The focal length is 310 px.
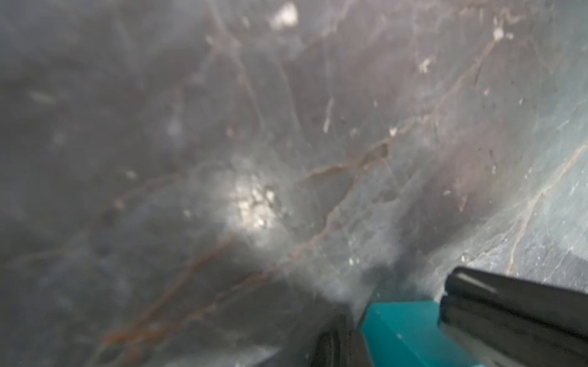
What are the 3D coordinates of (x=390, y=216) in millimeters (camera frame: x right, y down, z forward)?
(30, 9, 90)

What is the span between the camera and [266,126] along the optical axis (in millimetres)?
64

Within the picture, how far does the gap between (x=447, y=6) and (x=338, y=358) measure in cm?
9.2

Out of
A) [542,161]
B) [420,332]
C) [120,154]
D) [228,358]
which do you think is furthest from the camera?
[542,161]

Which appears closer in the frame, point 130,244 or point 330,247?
point 130,244

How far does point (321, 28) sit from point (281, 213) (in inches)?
1.51

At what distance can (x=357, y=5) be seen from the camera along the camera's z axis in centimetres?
6.4

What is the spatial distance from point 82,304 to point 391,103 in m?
0.076

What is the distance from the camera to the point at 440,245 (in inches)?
4.27

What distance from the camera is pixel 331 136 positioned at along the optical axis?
0.235ft

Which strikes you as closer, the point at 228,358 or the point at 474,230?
the point at 228,358

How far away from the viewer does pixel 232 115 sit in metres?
0.060

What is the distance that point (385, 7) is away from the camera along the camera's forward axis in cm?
6.7

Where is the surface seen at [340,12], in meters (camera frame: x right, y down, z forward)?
(0.010, -0.033, 0.063)

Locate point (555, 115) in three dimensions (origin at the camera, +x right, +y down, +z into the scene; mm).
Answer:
(115, -28, 120)

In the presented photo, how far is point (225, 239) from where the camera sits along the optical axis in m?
0.068

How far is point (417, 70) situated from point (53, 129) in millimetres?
75

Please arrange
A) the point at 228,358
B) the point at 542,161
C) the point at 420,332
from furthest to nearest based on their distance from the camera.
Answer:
1. the point at 542,161
2. the point at 420,332
3. the point at 228,358

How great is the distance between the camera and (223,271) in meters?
0.071

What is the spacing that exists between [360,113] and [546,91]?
0.096 metres

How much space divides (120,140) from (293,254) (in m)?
0.044

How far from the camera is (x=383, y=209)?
88mm

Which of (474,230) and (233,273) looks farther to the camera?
(474,230)
